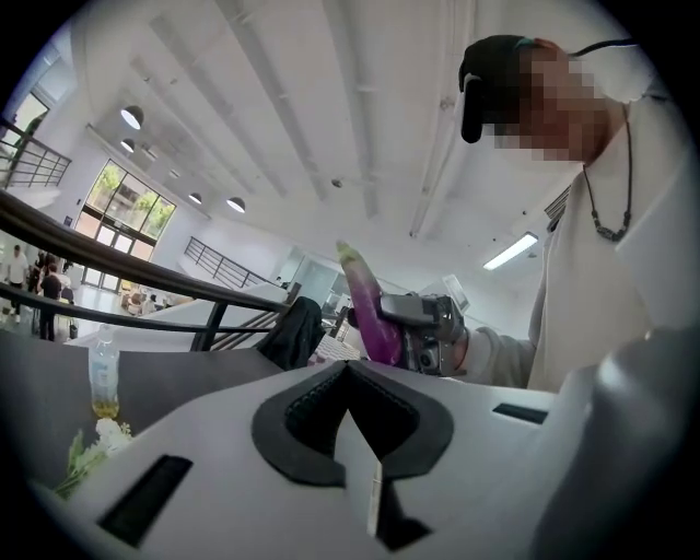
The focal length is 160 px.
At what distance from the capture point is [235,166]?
354.4 cm

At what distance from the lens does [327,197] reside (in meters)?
4.092

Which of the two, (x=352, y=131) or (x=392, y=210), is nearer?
(x=352, y=131)

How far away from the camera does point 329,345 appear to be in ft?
6.128

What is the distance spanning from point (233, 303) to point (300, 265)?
16.085 ft

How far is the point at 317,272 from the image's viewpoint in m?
5.702

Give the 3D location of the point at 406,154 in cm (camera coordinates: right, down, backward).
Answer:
(89.4, -190.3, -207.8)

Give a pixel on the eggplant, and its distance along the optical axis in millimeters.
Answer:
(370,306), 181 millimeters

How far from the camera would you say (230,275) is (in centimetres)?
450.2

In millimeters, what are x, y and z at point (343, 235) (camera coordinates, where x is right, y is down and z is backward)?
(-88, -1135, -4145)

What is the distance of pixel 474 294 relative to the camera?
3085mm

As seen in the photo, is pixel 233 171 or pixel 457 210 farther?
pixel 233 171

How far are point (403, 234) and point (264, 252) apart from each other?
12.788 feet

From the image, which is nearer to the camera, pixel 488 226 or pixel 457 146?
pixel 457 146

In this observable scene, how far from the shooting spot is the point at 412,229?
329.9cm

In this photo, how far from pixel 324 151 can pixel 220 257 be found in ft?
15.270

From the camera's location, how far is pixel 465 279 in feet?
10.521

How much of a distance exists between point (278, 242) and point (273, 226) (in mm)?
545
